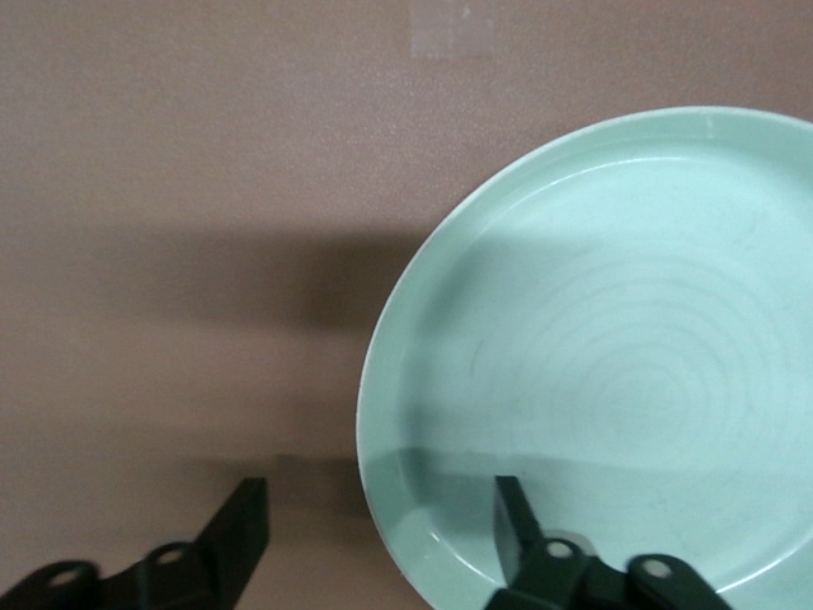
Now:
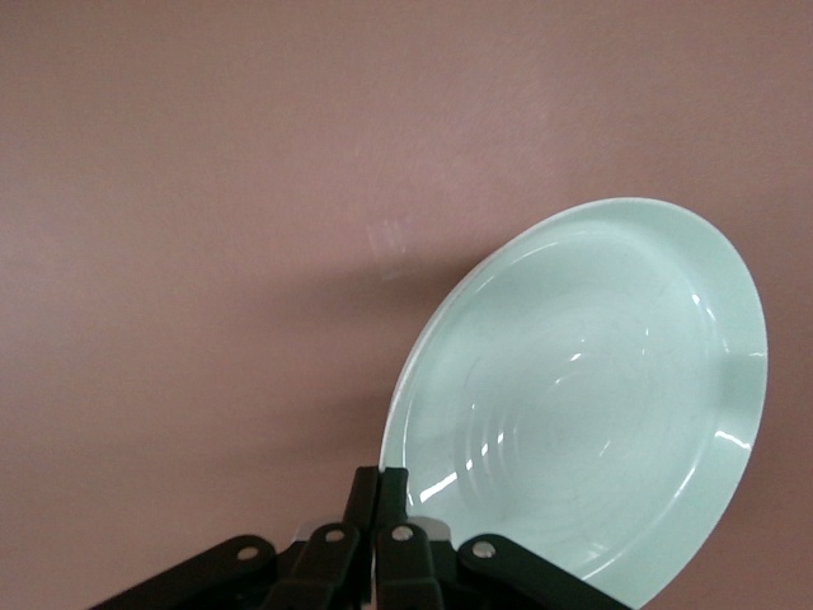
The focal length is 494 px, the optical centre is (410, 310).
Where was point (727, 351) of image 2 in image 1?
out of view
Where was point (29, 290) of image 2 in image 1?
out of view
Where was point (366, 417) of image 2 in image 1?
[309, 322]
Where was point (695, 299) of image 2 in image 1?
out of view
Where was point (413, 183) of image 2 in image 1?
out of view
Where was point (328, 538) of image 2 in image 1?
on the gripper
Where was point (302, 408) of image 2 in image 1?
[196, 279]
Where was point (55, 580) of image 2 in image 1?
out of view
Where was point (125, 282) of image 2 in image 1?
out of view
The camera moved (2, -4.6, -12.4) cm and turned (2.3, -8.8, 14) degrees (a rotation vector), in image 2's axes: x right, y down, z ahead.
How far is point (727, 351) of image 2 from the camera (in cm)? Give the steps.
In image 1: out of view, so can't triangulate
Depth by eye ≈ 20.0 cm
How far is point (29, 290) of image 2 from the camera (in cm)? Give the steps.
In image 1: out of view, so can't triangulate
Depth by eye ≈ 28.4 cm
